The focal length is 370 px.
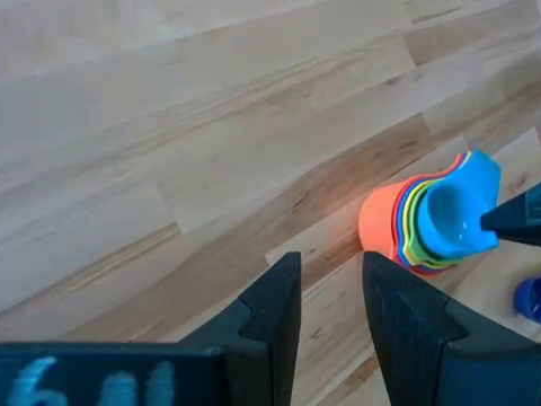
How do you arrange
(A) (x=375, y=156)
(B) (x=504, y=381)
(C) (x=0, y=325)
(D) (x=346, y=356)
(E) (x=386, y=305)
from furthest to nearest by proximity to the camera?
1. (A) (x=375, y=156)
2. (D) (x=346, y=356)
3. (C) (x=0, y=325)
4. (E) (x=386, y=305)
5. (B) (x=504, y=381)

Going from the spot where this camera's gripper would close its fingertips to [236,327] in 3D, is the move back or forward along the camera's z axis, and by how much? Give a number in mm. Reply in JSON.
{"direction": "back", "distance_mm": 45}

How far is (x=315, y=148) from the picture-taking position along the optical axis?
0.321 metres

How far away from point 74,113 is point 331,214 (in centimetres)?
20.8

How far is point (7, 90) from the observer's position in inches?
9.33

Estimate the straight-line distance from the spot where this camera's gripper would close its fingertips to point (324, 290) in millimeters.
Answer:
212

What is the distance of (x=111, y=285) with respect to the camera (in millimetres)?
249

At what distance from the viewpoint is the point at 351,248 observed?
326 millimetres

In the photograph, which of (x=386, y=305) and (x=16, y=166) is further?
(x=16, y=166)

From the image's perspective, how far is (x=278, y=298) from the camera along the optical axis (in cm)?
7.4

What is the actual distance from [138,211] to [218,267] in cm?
6.9

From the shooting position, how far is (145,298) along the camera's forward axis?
0.256 m

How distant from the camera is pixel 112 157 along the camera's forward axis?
25.7cm

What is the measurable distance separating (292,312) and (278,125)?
0.248 meters

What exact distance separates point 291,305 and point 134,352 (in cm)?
4.5

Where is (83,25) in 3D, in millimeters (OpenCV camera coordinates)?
(-125, -120, 257)

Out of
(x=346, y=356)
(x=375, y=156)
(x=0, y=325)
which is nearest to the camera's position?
(x=0, y=325)

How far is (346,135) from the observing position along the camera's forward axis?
1.103 feet

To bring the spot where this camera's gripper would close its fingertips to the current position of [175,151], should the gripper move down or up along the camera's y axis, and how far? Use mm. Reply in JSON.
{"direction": "up", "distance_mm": 57}

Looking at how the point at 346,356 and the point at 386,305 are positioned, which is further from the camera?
the point at 346,356

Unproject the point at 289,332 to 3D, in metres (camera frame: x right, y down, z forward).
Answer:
(0.004, 0.027, 0.076)

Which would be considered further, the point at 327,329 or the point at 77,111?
the point at 327,329

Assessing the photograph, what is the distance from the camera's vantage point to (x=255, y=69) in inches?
12.01

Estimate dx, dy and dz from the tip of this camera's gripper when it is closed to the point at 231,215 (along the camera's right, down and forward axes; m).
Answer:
(-0.049, -0.010, 0.177)

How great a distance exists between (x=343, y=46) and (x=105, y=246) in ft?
0.881

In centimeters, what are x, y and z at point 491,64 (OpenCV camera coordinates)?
(28.1, -17.5, 43.8)

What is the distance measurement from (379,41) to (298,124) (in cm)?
13.8
